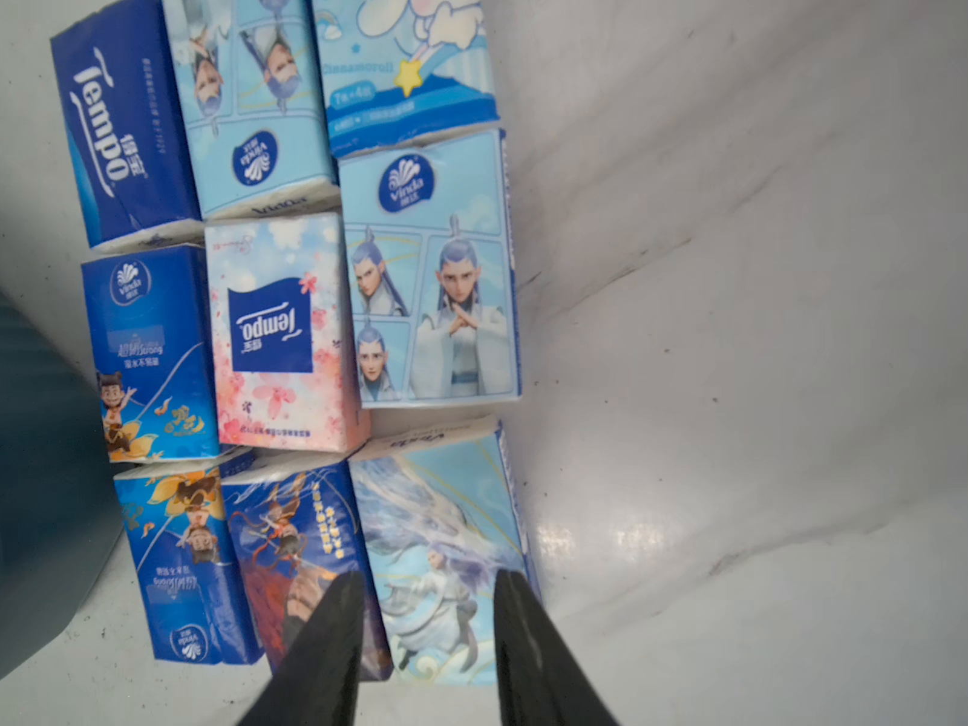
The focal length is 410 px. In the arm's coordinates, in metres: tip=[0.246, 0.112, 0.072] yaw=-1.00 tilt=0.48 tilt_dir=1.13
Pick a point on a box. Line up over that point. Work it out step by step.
Box: pixel (111, 54)
Spot straight below the gripper: (456, 531)
Gap right in the picture ~ -0.121 m
Gap up in the picture ~ 0.147 m
Picture right, in the arm's axes = (cos(yaw), sin(yaw)) = (cos(-1.00), sin(-1.00)) = (0.540, -0.841)
Picture up, in the arm's axes = (-sin(yaw), cos(yaw)) = (0.841, 0.540)
Move = gap right * picture right + gap up * picture up = -0.121 * (0.540, -0.841) + 0.147 * (0.841, 0.540) = (0.058, 0.181) m
New position = tip + move = (0.246, 0.112) + (0.058, 0.181) = (0.304, 0.293) m
Distance to move = sqrt(0.058**2 + 0.181**2) = 0.190 m
Lined up to begin with (within 0.02 m)? 0.190 >= 0.02, so no
